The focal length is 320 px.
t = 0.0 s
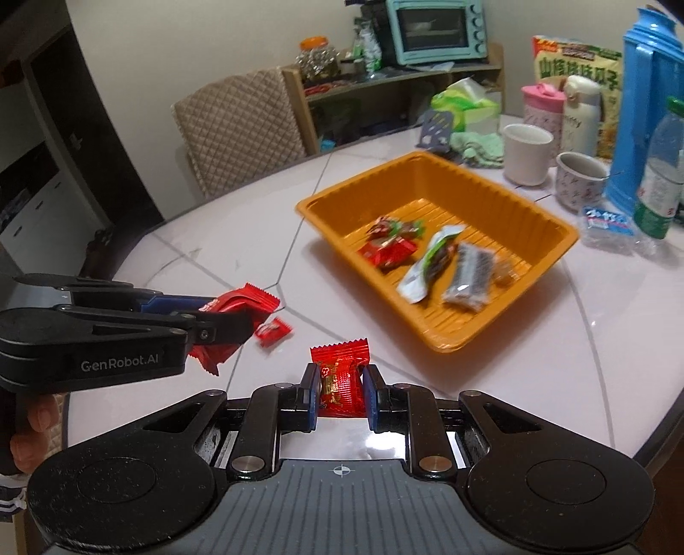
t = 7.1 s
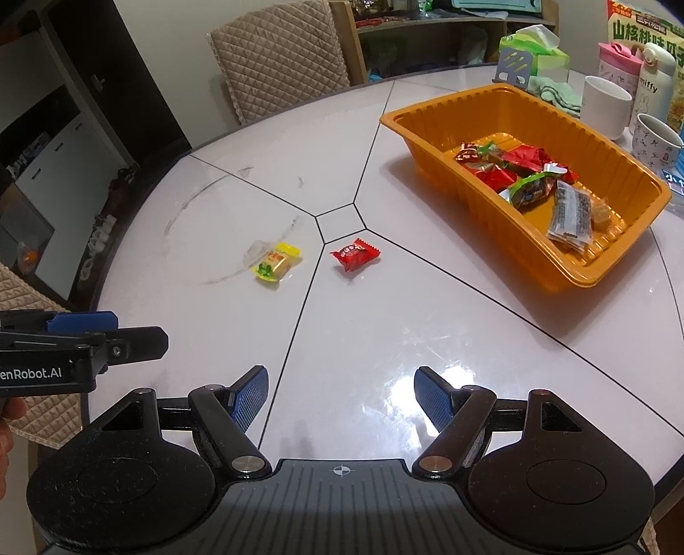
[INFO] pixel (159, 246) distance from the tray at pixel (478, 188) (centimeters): 40.3
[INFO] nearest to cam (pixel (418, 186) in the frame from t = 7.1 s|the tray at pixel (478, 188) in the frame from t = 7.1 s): tray at pixel (478, 188) in the frame from t = 7.1 s
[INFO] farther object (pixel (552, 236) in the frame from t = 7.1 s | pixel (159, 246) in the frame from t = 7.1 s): pixel (159, 246) in the frame from t = 7.1 s
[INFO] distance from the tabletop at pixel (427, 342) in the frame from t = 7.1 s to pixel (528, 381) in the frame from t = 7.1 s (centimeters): 8.7
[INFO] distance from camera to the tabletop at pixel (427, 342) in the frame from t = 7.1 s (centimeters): 24.3
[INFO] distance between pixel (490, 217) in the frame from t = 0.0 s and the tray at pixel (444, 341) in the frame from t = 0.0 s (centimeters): 22.0
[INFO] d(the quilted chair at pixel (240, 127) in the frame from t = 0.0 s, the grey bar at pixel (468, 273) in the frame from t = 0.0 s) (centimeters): 107.1
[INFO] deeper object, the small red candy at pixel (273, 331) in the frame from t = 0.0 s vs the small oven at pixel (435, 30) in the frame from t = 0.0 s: small oven
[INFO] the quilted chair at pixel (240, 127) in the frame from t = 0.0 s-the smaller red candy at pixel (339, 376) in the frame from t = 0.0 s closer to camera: smaller red candy
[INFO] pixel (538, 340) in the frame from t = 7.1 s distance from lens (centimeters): 21.9
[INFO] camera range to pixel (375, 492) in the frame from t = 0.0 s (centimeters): 5.0
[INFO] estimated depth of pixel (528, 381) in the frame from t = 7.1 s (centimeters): 20.5
